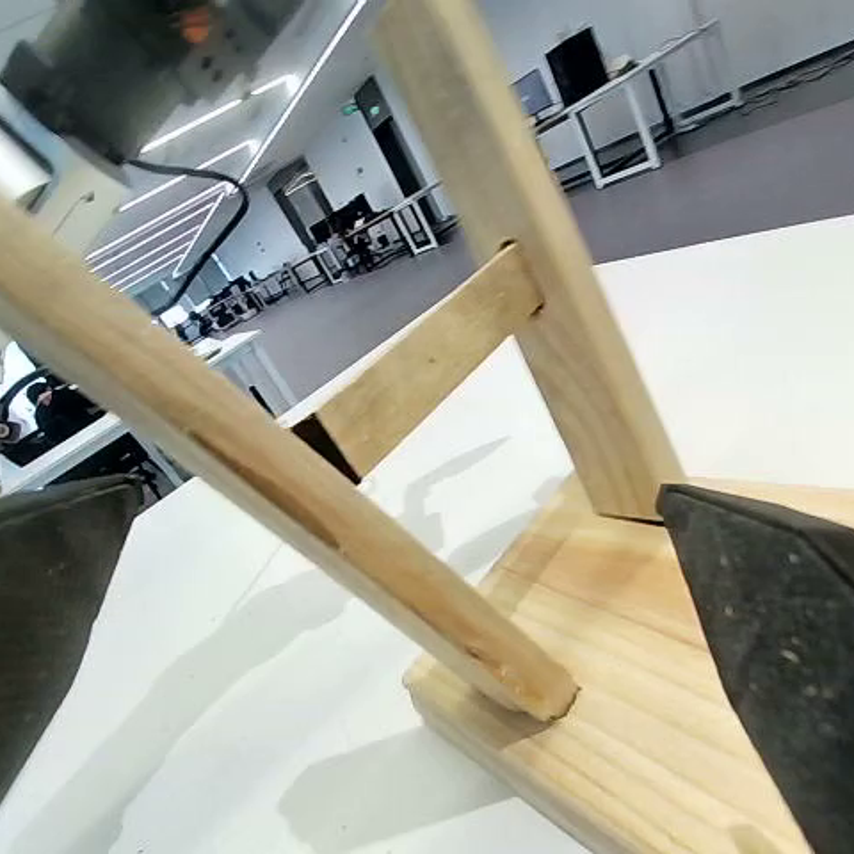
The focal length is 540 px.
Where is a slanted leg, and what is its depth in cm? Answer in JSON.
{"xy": [196, 447], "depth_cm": 11.2}
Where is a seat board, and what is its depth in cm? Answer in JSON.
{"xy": [675, 714], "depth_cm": 14.9}
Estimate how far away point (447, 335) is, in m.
0.17
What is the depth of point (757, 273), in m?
0.39
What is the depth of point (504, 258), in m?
0.18
